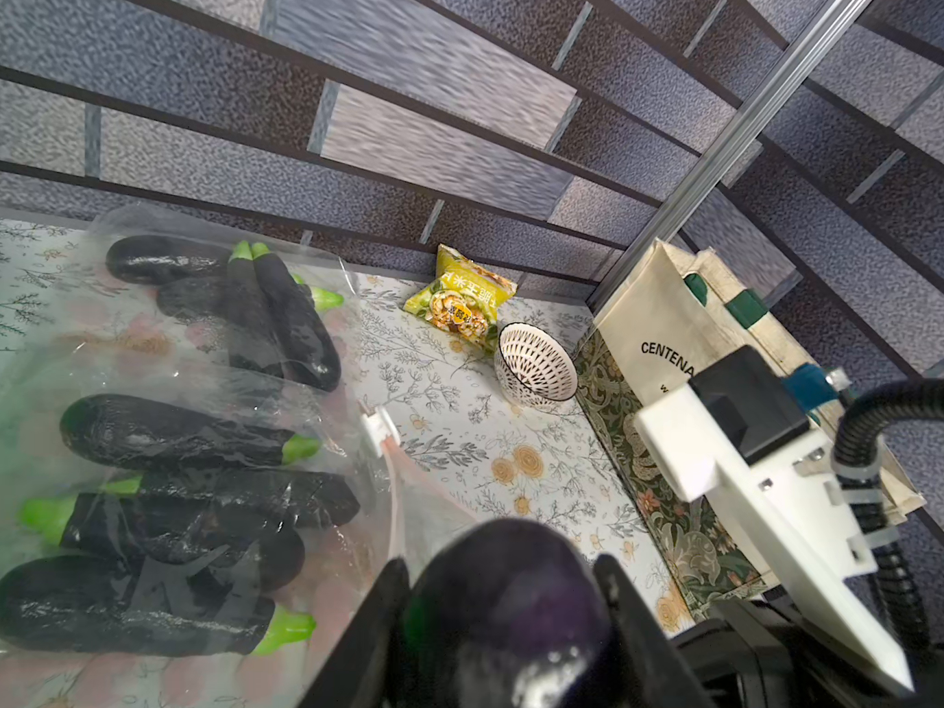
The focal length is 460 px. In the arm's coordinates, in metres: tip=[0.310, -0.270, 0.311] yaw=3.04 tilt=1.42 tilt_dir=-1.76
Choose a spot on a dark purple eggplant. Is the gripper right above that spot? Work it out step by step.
Dark purple eggplant: at (506, 610)
Spot straight below the gripper: (494, 575)
Offset right in the image ~ -0.010 m, after correcting for the viewing angle (in raw pixels, the point is right of the landing spot)
Offset up in the image ~ -0.015 m
Image right, in the arm's axes = (cos(yaw), sin(yaw)) = (cos(3.04), sin(3.04)) = (-0.995, 0.101)
Image up, in the arm's axes = (-sin(yaw), cos(yaw)) = (-0.101, -0.995)
Move = offset right * image right + offset up * image up = -0.010 * (-0.995, 0.101) + (-0.015) * (-0.101, -0.995) = (0.011, 0.014) m
Goal = tip + move = (0.310, -0.270) + (0.011, 0.014) = (0.321, -0.256) m
Distance to move = sqrt(0.011**2 + 0.014**2) = 0.018 m
Lined up (within 0.02 m)? 0.018 < 0.02, so yes
